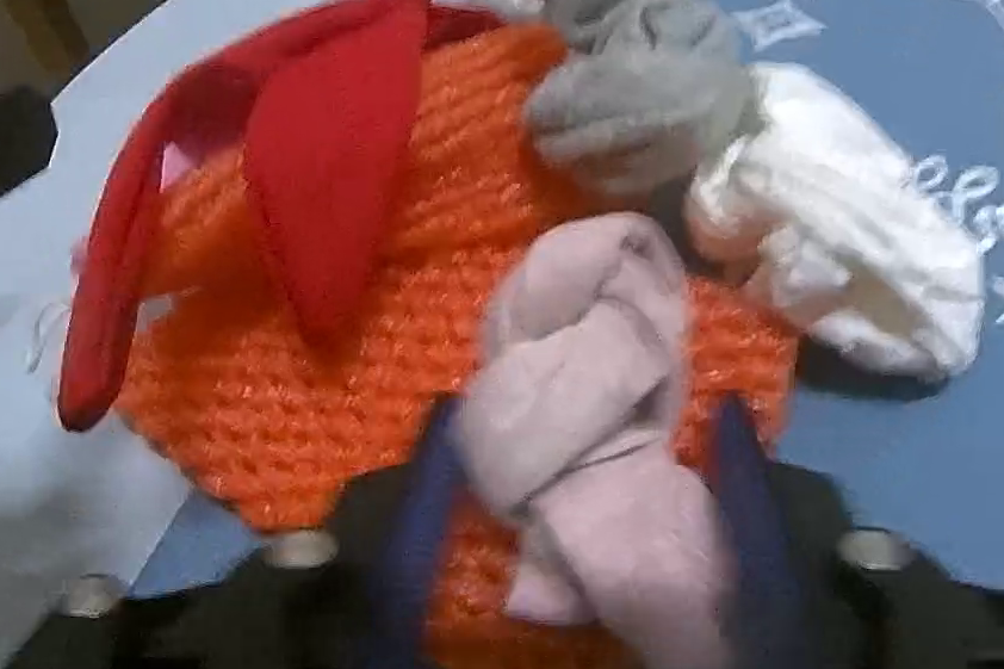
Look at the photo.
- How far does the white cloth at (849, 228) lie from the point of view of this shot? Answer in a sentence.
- The estimated depth of the white cloth at (849, 228) from the camera is 12.5 centimetres.
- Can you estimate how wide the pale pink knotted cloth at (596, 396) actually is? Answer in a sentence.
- The true width of the pale pink knotted cloth at (596, 396) is 3.1 centimetres.
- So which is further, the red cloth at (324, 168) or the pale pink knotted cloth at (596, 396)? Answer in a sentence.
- Of the two, the red cloth at (324, 168) and the pale pink knotted cloth at (596, 396), the farther is the red cloth.
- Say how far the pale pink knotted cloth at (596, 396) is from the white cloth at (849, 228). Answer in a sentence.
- Taking depth into account, the pale pink knotted cloth at (596, 396) and the white cloth at (849, 228) are 5.5 centimetres apart.
